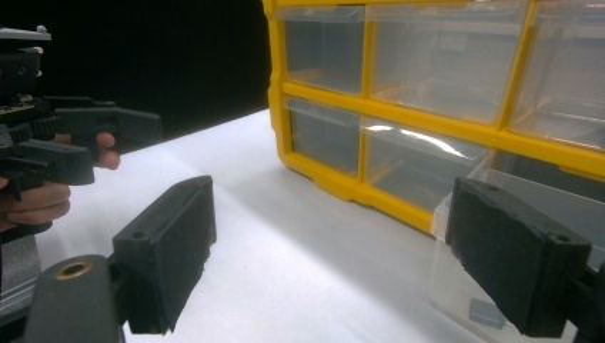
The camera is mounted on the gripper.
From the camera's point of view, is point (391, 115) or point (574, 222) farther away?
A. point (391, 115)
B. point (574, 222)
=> A
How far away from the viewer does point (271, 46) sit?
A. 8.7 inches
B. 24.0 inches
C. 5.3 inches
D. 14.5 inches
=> D
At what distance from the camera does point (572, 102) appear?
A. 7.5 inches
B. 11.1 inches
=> A
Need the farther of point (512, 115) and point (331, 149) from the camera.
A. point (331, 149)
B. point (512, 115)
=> A
